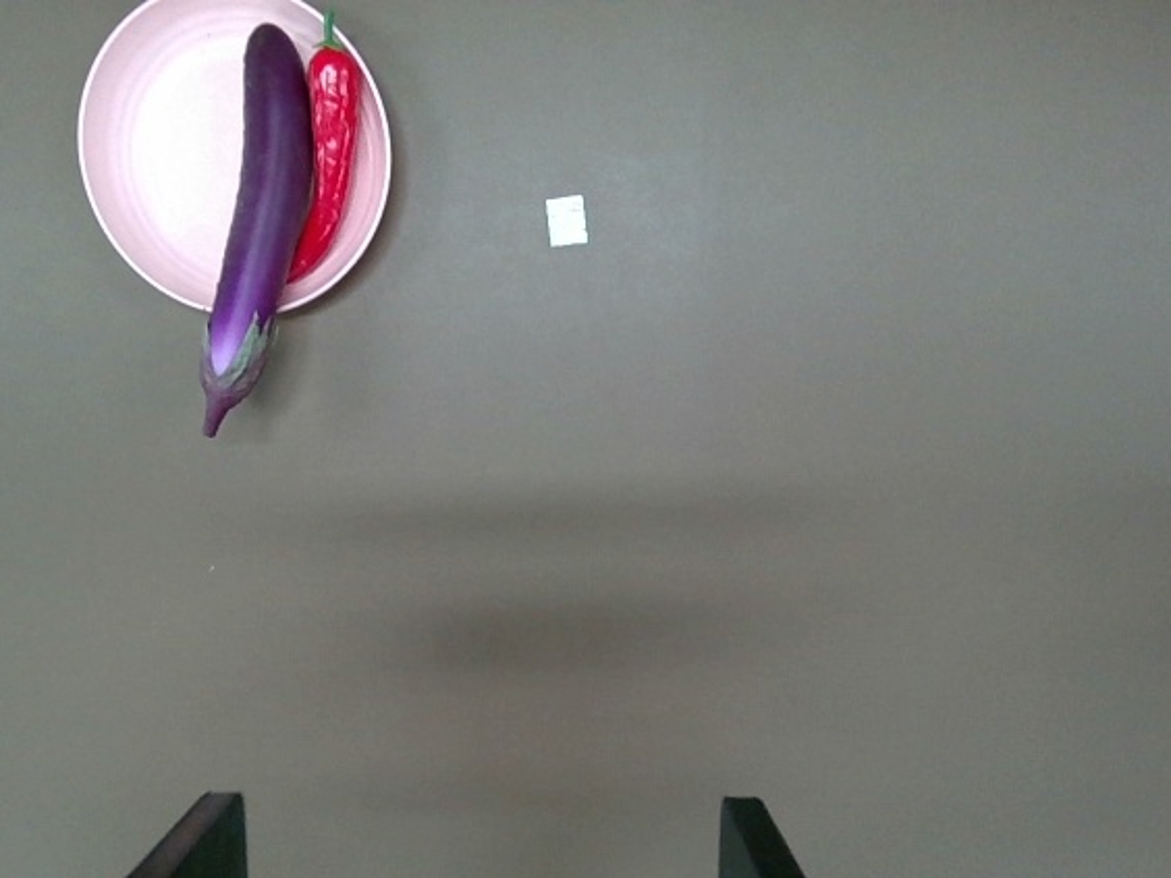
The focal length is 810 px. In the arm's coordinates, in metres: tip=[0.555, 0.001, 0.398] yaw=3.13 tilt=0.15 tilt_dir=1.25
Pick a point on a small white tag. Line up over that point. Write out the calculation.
Small white tag: at (565, 212)
Spot straight below the gripper: (550, 461)
Error right in the image ~ 0.012 m
Error up in the image ~ 0.163 m
Image right, in the arm's axes = (cos(yaw), sin(yaw)) = (cos(3.13), sin(3.13)) = (-1.000, 0.012)
Image up, in the arm's axes = (-sin(yaw), cos(yaw)) = (-0.012, -1.000)
Move = error right * image right + error up * image up = 0.012 * (-1.000, 0.012) + 0.163 * (-0.012, -1.000) = (-0.014, -0.163) m
Target = tip + move = (0.555, 0.001) + (-0.014, -0.163) = (0.541, -0.162) m
Length of the move = sqrt((-0.014)**2 + (-0.163)**2) = 0.164 m
Lined up to begin with (within 0.02 m)? 0.164 >= 0.02, so no
